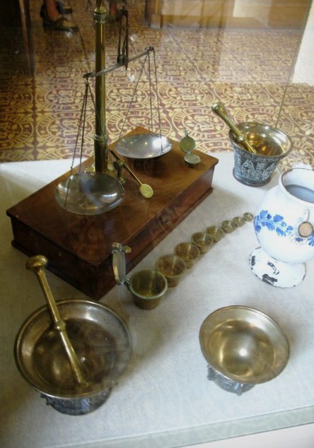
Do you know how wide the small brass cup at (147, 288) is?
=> 2.0 inches
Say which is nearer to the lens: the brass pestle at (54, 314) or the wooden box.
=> the brass pestle
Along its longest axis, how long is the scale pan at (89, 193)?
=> 3.7 inches
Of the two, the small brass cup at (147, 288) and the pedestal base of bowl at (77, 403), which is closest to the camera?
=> the pedestal base of bowl
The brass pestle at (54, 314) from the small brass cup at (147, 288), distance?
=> 6.5 inches
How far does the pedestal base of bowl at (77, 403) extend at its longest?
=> 2.7 inches
